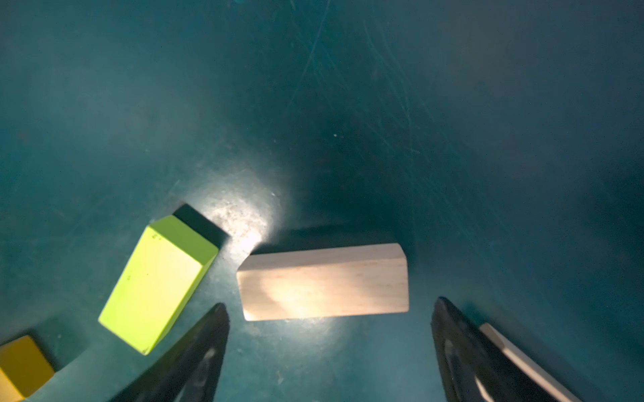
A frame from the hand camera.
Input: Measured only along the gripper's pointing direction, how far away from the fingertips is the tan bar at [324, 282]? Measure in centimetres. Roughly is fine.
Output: Around 1 cm to go.
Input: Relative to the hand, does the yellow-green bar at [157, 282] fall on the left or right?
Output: From what I can see, left.
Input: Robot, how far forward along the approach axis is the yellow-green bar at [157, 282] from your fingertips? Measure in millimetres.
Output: 15 mm in the pointing direction.
